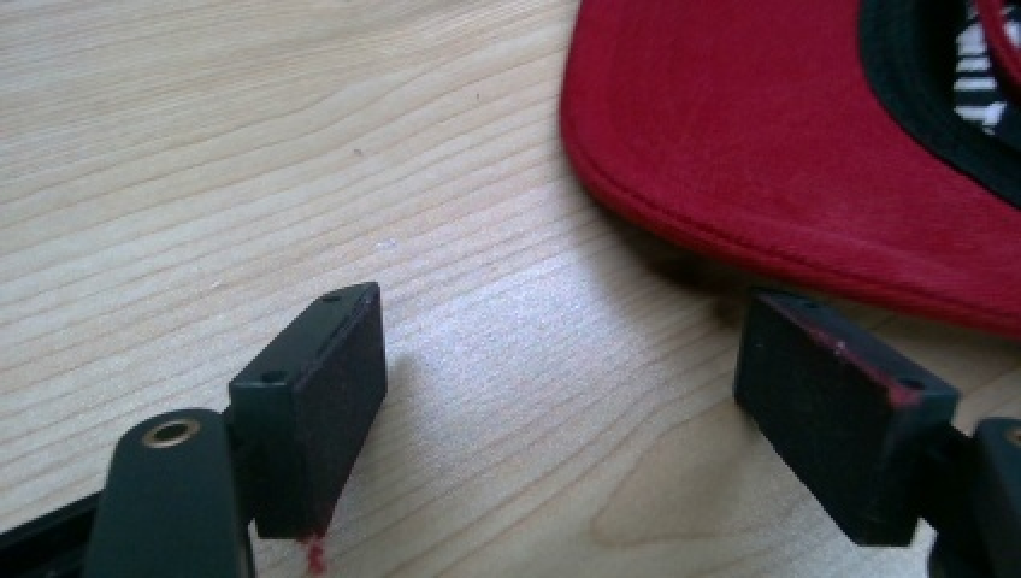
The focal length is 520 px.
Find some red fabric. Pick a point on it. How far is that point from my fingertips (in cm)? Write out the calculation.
Where the fingertips would meet: at (556, 317), depth ≈ 11.2 cm
Red fabric: at (735, 143), depth ≈ 11.9 cm
Forward = object depth - fingertip depth = 11.9 - 11.2 = 0.7 cm
Right of the fingertips ≈ 4.2 cm
Down from the fingertips ≈ -4.0 cm
Straight-line distance = √(forward² + right² + down²) = √(0.7² + 4.2² + (-4.0)²) = 5.8 cm
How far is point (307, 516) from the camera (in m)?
0.064
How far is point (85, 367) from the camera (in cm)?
10.7
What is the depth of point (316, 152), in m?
0.135
